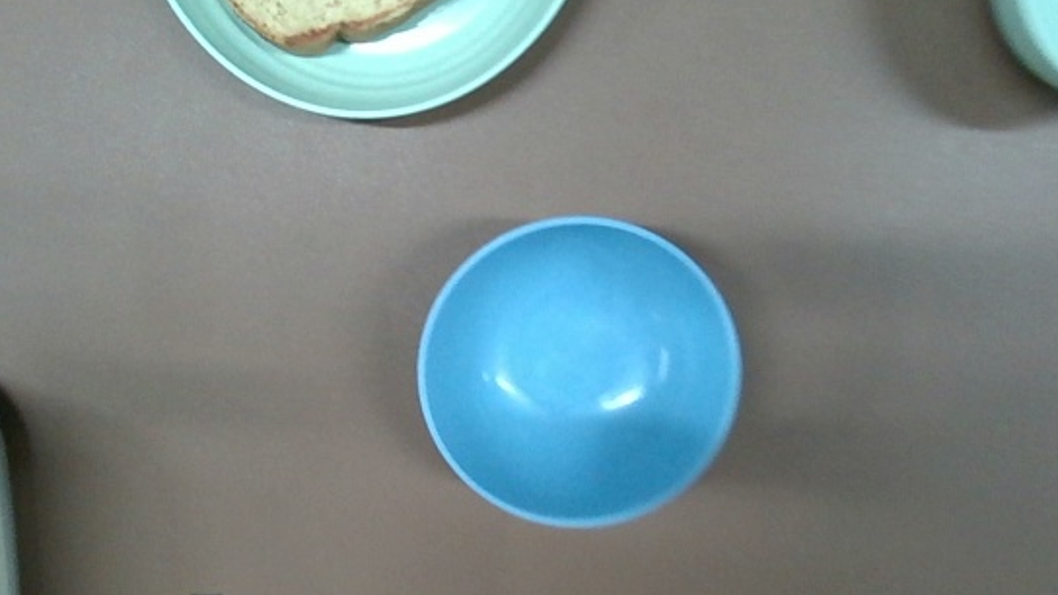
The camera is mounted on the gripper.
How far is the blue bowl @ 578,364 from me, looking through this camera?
Its depth is about 36.1 cm.

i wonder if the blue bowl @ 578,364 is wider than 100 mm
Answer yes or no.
yes

